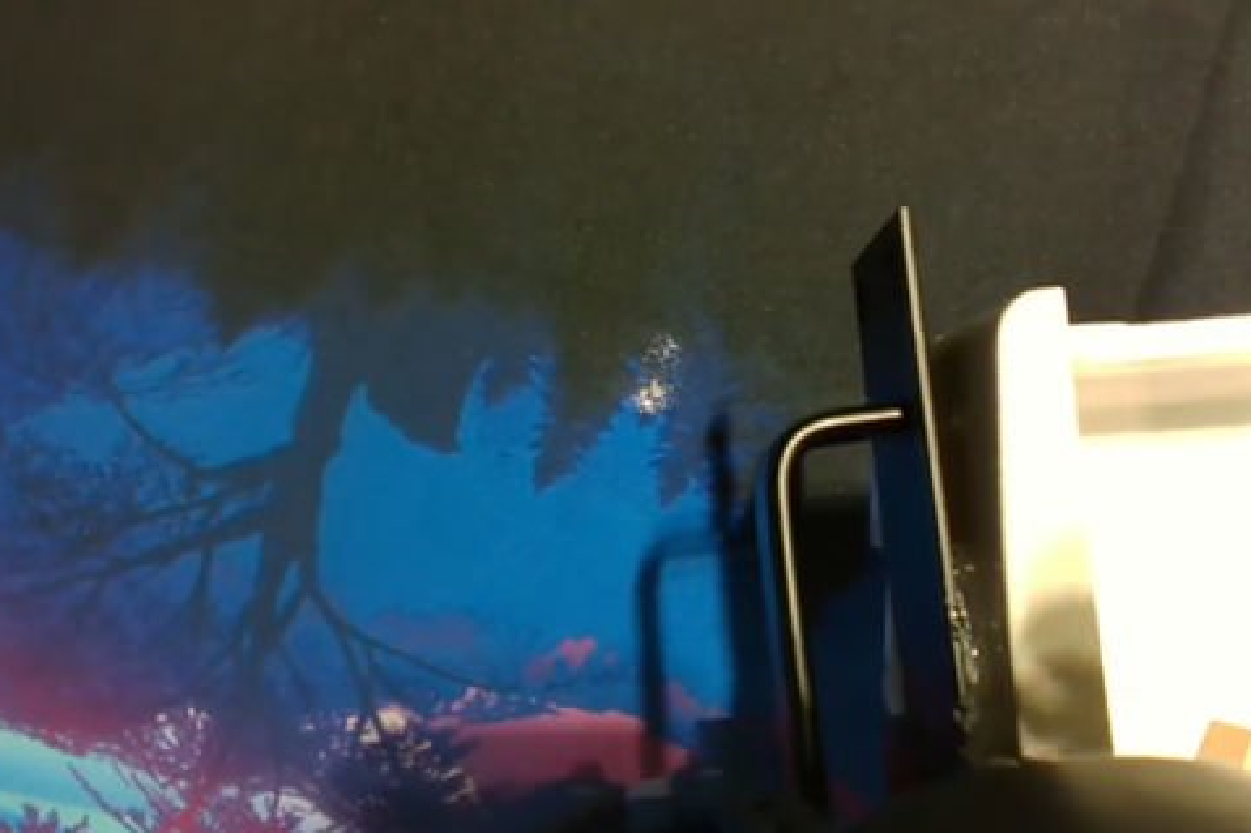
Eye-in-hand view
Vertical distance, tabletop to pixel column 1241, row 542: 10.3 cm
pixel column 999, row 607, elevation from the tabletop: 17.8 cm
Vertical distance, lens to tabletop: 36.7 cm
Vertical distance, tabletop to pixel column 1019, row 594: 18.1 cm
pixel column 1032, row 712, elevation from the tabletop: 18.2 cm
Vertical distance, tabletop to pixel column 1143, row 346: 18.0 cm
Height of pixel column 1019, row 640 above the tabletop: 18.1 cm
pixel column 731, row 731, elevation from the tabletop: 0.0 cm
